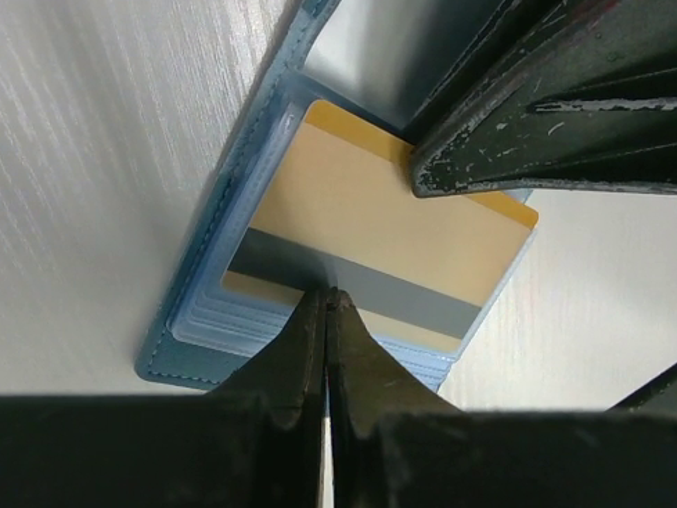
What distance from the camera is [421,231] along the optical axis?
153 mm

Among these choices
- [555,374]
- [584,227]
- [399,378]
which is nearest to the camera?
[399,378]

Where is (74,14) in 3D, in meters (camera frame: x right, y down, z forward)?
(-0.053, -0.048, 0.104)

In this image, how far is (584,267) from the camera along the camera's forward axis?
0.727 ft

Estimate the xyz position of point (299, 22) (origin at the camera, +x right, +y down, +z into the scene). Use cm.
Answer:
(-0.9, -5.4, 12.4)

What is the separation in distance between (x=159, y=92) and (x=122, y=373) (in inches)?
2.87

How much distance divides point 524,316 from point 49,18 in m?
0.185

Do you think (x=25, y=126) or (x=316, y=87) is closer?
(x=25, y=126)

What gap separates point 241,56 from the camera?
123mm

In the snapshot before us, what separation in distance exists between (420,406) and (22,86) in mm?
107

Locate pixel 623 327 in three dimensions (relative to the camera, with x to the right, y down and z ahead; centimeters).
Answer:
(13.3, 3.4, 25.5)

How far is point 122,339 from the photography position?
0.449 feet

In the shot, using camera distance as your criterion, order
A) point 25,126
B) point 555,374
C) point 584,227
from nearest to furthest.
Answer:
point 25,126, point 584,227, point 555,374

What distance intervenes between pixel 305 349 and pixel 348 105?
66 millimetres

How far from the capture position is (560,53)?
0.106 meters

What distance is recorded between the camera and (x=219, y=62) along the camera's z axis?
0.122m

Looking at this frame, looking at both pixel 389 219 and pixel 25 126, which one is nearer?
pixel 25 126

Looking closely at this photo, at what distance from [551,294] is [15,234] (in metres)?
0.187

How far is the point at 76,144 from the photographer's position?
0.114 metres

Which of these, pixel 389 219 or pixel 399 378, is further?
pixel 389 219

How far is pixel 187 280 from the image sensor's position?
5.40 inches

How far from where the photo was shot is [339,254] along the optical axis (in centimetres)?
14.7

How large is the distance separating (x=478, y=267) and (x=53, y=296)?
0.118m
